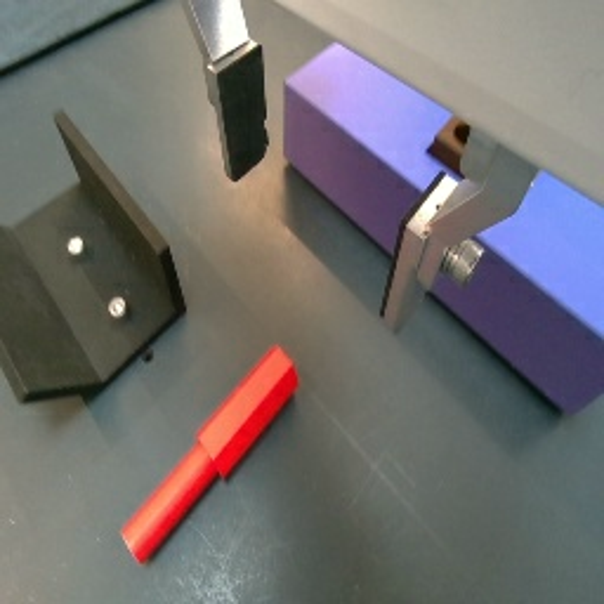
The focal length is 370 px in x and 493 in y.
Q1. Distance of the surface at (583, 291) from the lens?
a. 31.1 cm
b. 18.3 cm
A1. b. 18.3 cm

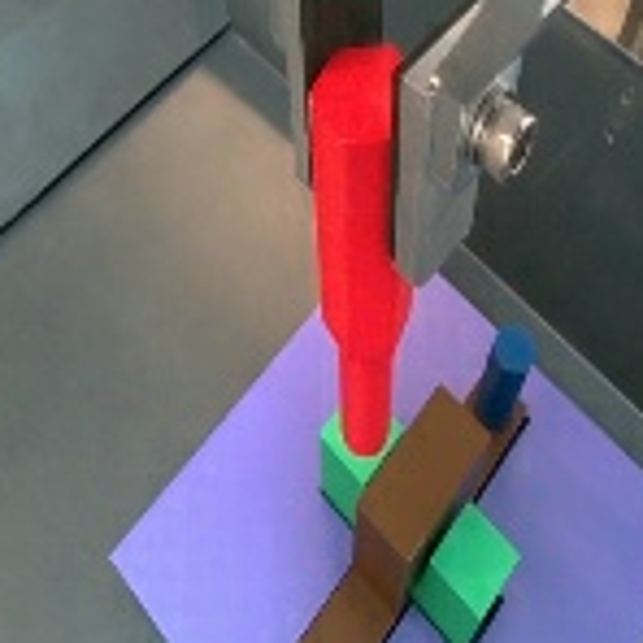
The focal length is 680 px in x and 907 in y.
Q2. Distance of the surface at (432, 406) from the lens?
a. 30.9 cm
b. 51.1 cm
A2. a. 30.9 cm

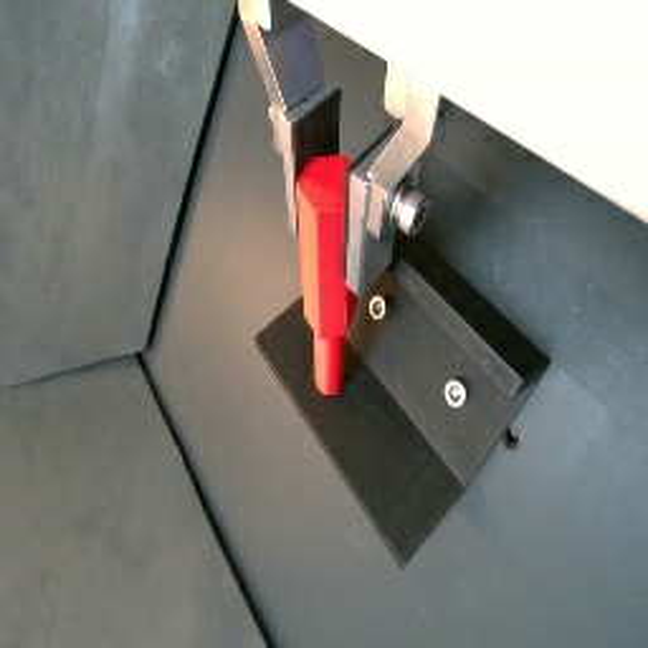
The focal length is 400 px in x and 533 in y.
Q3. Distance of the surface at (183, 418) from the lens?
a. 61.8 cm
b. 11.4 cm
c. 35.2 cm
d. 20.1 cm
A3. c. 35.2 cm

